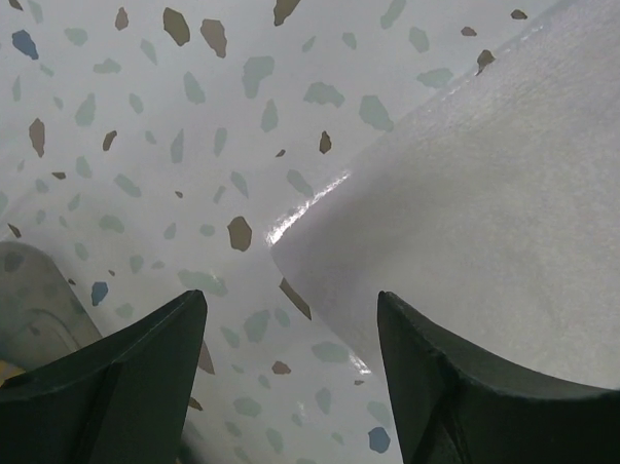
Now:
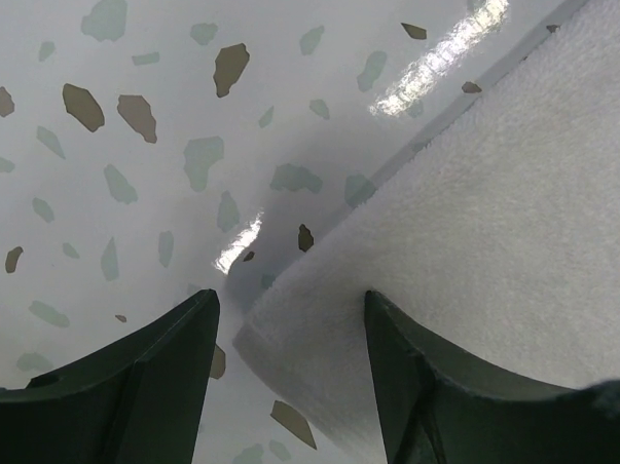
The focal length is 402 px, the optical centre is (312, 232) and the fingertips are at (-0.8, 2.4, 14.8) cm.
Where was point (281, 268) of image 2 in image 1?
[305, 165]
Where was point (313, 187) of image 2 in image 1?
[336, 102]
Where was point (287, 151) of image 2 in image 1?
[320, 72]
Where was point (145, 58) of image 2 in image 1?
out of view
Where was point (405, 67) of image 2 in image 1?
[419, 12]
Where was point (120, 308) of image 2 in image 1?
[179, 186]
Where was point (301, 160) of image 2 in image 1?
[330, 80]
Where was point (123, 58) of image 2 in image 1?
out of view
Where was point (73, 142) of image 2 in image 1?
[165, 52]
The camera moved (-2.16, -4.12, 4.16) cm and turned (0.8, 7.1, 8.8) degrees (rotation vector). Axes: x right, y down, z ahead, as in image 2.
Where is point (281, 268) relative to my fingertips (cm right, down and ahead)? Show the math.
In image 1: (305, 165)
Lens distortion: small
Corrected for the turn = (305, 165) rotated by (-0.8, -7.1, -8.8) degrees = (245, 176)
Parallax in y = 176 - 268 = -92 px
Pixels from centre = 176 - 232 = -56 px
Depth = (focal length * move down - pixels from centre * move ahead) / parallax = (402 * (-4.12) - (-56) * 4.16) / (-92) = (-1656.24 - (-232.96)) / (-92) = -1423.28 / (-92) = 15.5 cm
Right of the camera = (x - centre x) * depth / focal length = (281 - 312) * 15.5 / 402 = -1.2 cm
Down from the camera = (y - centre y) * depth / focal length = (268 - 232) * 15.5 / 402 = 1.4 cm
Offset = (right, down, depth) - fingertips = (-1.2, 1.4, 15.5) - (-0.8, 2.4, 14.8) = (-0.4, -1.0, 0.7) cm
If I closed now, would that point be between the fingertips? maybe
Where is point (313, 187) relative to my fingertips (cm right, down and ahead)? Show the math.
In image 1: (336, 102)
Lens distortion: small
Corrected for the turn = (336, 102) rotated by (-0.8, -7.1, -8.8) degrees = (267, 109)
Parallax in y = 109 - 187 = -78 px
Pixels from centre = 109 - 232 = -123 px
Depth = (focal length * move down - pixels from centre * move ahead) / parallax = (402 * (-4.12) - (-123) * 4.16) / (-78) = (-1656.24 - (-511.68)) / (-78) = -1144.56 / (-78) = 14.7 cm
Right of the camera = (x - centre x) * depth / focal length = (313 - 312) * 14.7 / 402 = 0.0 cm
Down from the camera = (y - centre y) * depth / focal length = (187 - 232) * 14.7 / 402 = -1.6 cm
Offset = (right, down, depth) - fingertips = (0.0, -1.6, 14.7) - (-0.8, 2.4, 14.8) = (0.8, -4.0, -0.1) cm
If I closed now, would that point be between the fingertips? no
